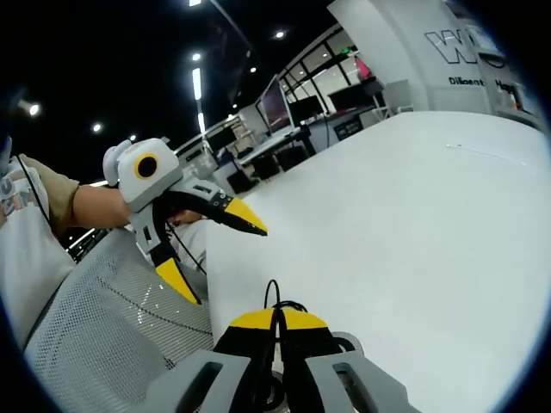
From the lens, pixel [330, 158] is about 52.8 centimetres away.
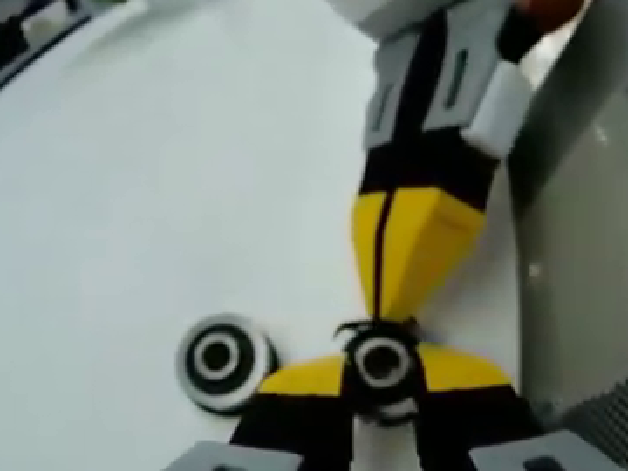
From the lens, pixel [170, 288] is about 19.5 centimetres away.
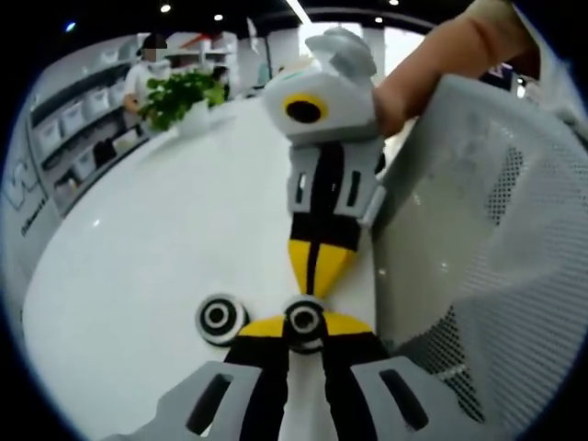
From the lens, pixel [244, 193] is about 27.6 centimetres away.
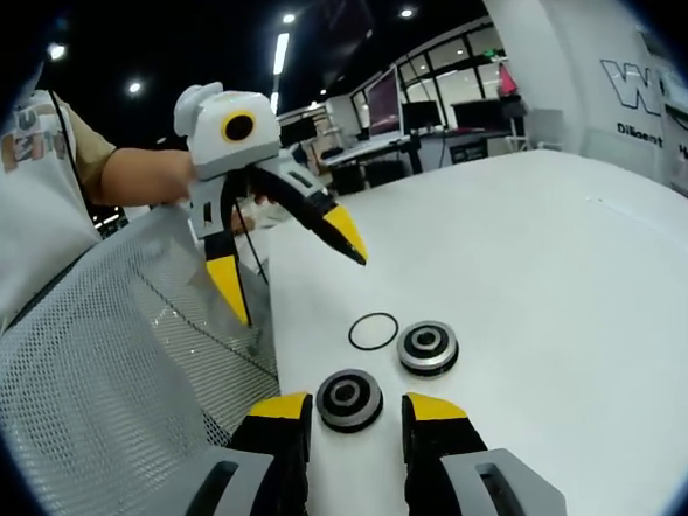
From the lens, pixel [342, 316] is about 23.2 centimetres away.
